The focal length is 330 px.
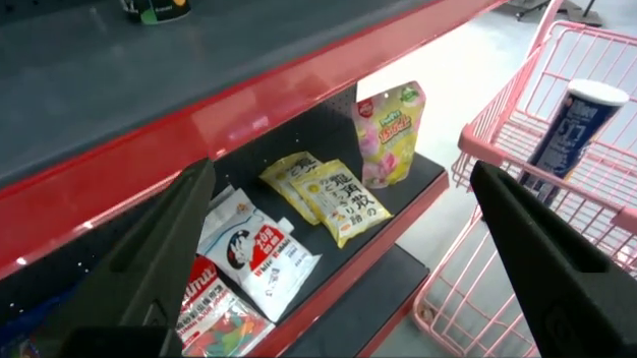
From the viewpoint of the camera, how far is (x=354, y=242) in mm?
607

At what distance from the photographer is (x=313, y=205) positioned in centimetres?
64.2

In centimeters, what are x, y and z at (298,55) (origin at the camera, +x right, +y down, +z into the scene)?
(-1.6, -9.6, 26.1)

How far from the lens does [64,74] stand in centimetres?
26.7

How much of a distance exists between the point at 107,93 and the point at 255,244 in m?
0.369

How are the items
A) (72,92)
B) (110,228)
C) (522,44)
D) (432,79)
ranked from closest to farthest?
(72,92)
(110,228)
(432,79)
(522,44)

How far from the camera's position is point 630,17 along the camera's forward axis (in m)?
2.869

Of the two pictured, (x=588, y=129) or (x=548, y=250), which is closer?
(x=548, y=250)

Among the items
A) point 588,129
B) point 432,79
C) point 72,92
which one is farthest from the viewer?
point 432,79

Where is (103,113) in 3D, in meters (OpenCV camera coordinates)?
(-0.140, -0.043, 0.216)

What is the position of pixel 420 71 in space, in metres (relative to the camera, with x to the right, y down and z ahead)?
(0.644, -0.675, 2.109)

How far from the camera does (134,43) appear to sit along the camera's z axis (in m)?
0.304

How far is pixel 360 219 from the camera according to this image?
2.040ft

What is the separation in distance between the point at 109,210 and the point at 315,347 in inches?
29.24

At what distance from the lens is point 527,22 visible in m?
2.671

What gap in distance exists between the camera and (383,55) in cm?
31.4

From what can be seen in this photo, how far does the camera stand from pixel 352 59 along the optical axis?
0.960ft

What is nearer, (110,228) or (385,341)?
(110,228)

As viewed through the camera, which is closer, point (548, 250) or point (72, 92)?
point (548, 250)

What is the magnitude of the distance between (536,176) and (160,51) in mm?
518

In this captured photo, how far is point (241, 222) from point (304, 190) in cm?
14.3

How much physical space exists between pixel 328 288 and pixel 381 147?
278mm

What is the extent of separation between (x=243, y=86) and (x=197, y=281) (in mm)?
375
